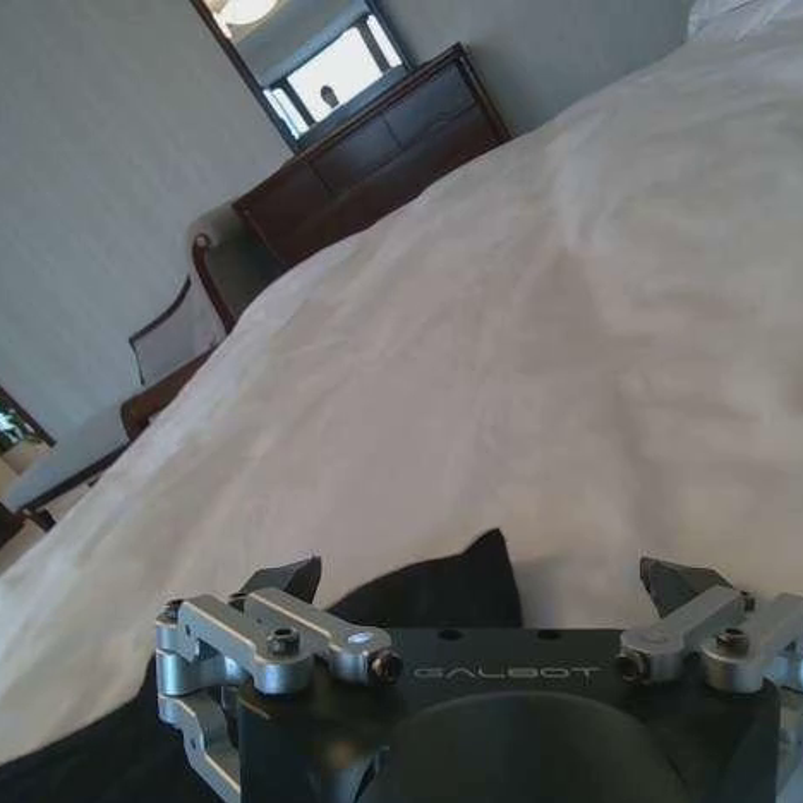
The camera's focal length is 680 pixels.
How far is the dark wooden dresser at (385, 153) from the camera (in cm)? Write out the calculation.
Physical size ≈ 114.0 cm
Opposite edges: (258, 236), (485, 89)
Apparent size = √((485 − 258)² + (236 − 89)²) = 270 px
Depth = focal length × physical size / apparent size = 680 × 114.0 / 270 = 287.1 cm
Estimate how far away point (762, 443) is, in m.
0.223
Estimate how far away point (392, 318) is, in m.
0.600
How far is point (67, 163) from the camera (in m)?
3.329
